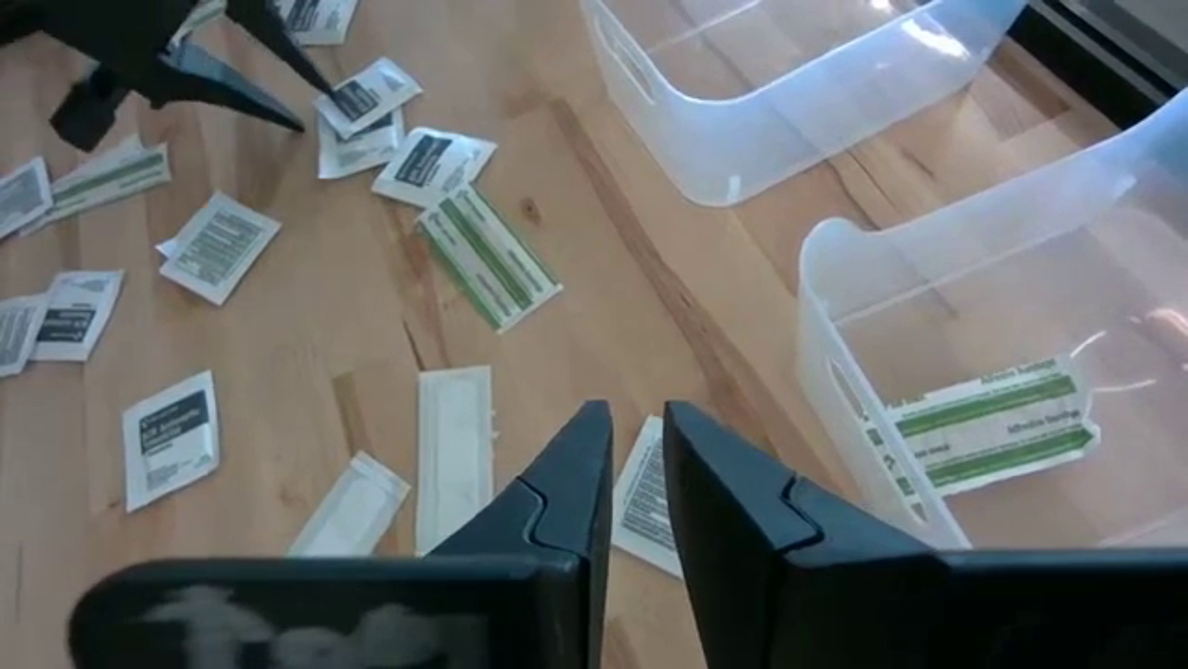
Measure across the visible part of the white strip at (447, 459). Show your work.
Physical size ≈ 3.3 cm
Edge pixels: (420, 459), (490, 461)
Size in the image = √((490 - 420)² + (461 - 459)²) = 70 px
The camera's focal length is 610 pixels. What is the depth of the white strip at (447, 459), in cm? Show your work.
Distance = focal length × physical size / size in the image = 610 × 3.3 / 70 = 28.8 cm
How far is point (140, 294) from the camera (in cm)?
34.2
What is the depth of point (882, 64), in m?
0.26
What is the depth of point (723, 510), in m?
0.08
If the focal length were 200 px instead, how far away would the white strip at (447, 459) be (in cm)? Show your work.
Distance = focal length × physical size / size in the image = 200 × 3.3 / 70 = 9.4 cm
